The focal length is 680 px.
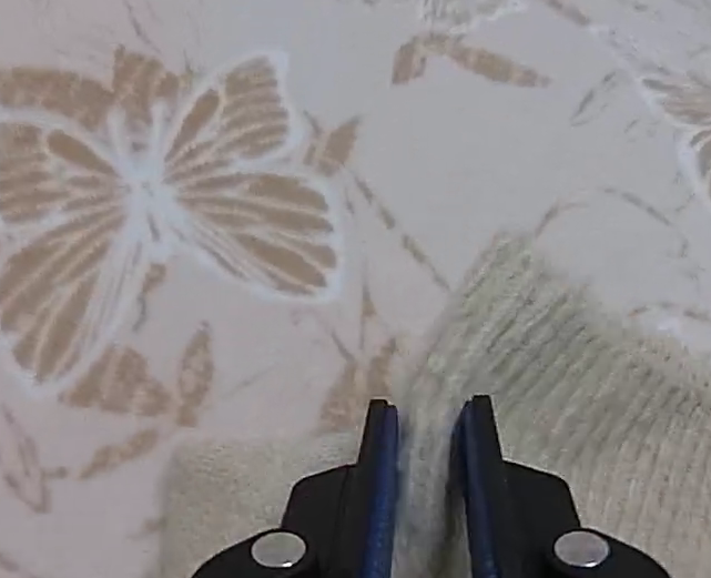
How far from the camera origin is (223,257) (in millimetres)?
202

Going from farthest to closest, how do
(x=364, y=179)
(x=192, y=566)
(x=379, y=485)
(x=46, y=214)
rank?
(x=364, y=179)
(x=46, y=214)
(x=192, y=566)
(x=379, y=485)

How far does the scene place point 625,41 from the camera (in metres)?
0.29

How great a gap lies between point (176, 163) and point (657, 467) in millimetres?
174

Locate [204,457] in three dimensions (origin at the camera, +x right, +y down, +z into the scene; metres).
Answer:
(-0.039, 0.043, 0.168)

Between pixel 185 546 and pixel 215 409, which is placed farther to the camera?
pixel 215 409

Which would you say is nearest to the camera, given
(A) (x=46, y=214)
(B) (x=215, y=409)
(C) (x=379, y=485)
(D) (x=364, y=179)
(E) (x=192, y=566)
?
(C) (x=379, y=485)

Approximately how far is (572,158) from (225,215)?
13.0cm

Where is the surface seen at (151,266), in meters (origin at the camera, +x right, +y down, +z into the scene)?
(-0.061, -0.006, 0.196)

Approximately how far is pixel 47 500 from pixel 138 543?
26 mm

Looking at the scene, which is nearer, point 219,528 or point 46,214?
point 219,528

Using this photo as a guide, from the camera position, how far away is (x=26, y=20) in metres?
0.24

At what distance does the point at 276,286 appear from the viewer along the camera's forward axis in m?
0.20

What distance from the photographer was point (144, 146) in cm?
21.8

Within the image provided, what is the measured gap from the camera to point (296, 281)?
0.20 metres

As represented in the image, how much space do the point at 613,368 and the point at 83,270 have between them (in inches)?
6.14

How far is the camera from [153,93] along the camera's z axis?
0.23 meters

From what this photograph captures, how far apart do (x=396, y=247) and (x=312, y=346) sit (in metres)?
0.04

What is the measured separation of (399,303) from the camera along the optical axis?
202mm

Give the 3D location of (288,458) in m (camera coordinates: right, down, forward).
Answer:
(-0.017, 0.043, 0.168)

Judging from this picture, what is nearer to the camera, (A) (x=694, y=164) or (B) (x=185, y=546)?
(B) (x=185, y=546)

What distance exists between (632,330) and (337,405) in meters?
0.10

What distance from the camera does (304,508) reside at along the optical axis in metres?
0.09
